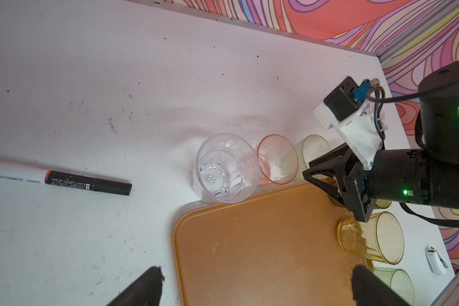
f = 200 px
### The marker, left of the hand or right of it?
Left

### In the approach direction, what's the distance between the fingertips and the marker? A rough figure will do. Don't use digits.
Thirteen centimetres

